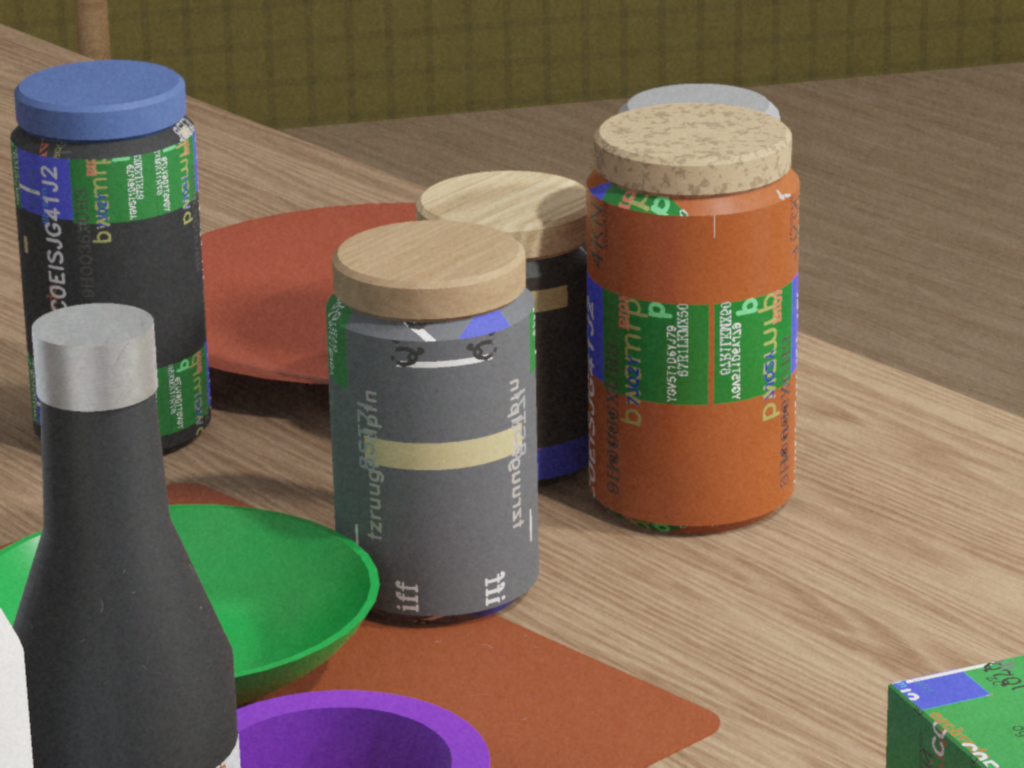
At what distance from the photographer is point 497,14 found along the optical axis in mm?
4388

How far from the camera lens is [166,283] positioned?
128.7cm

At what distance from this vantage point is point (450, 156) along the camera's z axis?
4.251 meters

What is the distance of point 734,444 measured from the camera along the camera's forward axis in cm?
122.0

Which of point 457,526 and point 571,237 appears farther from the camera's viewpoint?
point 571,237

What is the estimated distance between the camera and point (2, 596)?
3.768 feet

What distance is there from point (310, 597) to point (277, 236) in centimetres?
38.2

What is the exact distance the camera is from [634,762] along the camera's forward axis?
107.1 centimetres

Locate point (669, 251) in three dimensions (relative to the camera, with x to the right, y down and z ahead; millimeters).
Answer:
(57, -48, 1191)

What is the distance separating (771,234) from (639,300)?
0.178ft

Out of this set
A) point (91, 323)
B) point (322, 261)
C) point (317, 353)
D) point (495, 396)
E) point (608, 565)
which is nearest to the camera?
point (91, 323)

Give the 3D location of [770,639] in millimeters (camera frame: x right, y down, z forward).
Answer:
(91, 90, 1154)

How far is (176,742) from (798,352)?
63.2 centimetres

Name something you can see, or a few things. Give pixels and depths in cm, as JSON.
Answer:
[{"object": "bottle", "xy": [115, 568], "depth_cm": 81.2}]

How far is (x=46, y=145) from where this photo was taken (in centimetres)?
126.5

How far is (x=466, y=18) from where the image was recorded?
4379mm

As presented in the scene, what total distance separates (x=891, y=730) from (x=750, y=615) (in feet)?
0.853

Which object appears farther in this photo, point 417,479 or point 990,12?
point 990,12
